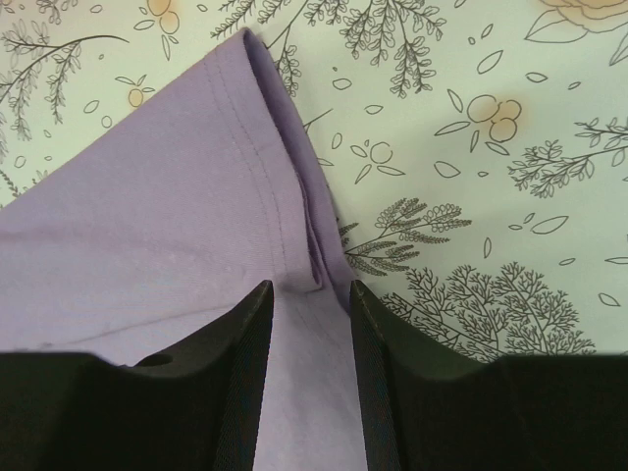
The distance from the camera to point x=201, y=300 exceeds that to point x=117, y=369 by 143 millimeters.
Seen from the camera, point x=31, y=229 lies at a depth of 208 millimeters.
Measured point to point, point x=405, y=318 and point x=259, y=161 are 85 millimeters apart.
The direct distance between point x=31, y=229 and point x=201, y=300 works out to 110 millimeters.
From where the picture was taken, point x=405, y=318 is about 155 millimeters away.
